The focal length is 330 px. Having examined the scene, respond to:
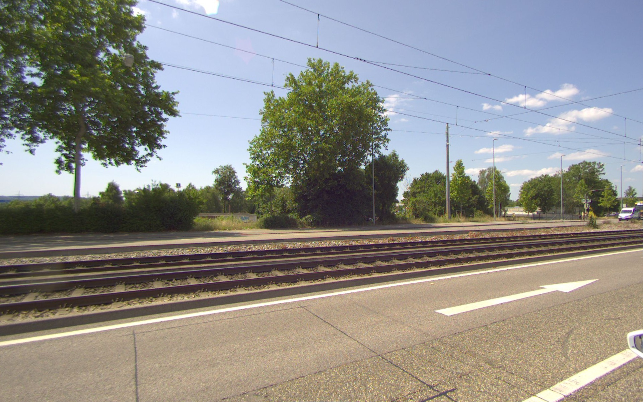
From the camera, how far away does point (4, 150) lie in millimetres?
19689

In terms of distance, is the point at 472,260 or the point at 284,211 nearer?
the point at 472,260

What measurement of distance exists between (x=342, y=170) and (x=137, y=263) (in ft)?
77.2

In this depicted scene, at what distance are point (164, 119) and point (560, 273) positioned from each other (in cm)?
2393

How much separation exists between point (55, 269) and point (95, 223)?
15.6 m

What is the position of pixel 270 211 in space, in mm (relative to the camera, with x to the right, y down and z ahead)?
(-4615, 674, 28187)

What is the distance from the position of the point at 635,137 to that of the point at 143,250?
3583 cm

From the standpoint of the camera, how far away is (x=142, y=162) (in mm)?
24972

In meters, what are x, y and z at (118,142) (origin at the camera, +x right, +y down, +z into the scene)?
(-15.16, -4.33, 24.32)

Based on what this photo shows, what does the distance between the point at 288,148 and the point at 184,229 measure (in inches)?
435

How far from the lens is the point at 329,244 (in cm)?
1290

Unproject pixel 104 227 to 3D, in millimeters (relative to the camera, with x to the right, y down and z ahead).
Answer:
(-13898, 1474, 20876)

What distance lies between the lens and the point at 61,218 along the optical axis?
19891mm

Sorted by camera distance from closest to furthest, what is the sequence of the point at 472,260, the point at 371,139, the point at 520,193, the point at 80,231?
the point at 472,260 → the point at 80,231 → the point at 371,139 → the point at 520,193

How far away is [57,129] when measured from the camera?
20403mm

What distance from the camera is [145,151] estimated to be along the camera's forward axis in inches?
892

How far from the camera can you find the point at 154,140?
2262 centimetres

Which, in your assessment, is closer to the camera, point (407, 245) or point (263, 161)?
point (407, 245)

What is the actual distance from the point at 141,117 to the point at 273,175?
1026 centimetres

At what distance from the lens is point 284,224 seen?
27841mm

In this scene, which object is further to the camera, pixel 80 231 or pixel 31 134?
pixel 31 134

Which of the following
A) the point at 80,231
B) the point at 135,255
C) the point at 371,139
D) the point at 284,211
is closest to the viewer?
the point at 135,255

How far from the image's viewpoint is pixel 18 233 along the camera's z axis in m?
18.4
